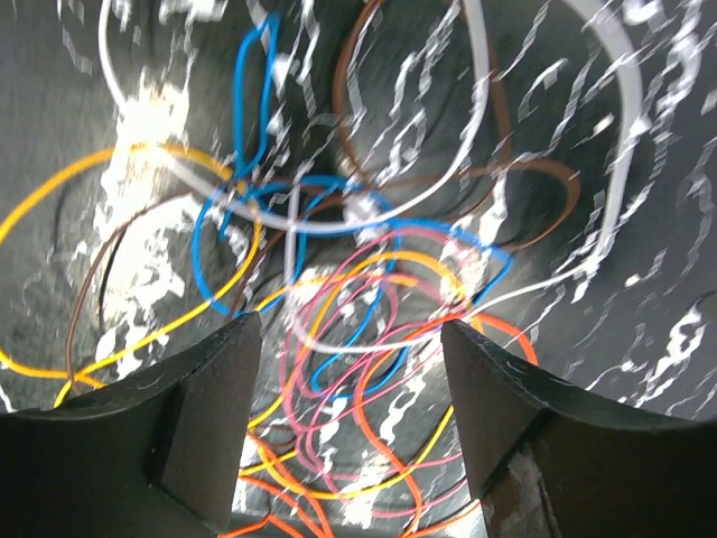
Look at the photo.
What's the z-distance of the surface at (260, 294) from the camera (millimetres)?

approximately 197 mm

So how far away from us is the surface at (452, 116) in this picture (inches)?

approximately 7.4 in

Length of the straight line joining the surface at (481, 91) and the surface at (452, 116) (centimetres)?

approximately 1.6 cm

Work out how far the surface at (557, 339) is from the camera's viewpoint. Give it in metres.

approximately 0.243 m

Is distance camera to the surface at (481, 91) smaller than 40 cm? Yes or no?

yes

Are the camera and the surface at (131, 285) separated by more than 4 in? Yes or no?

yes

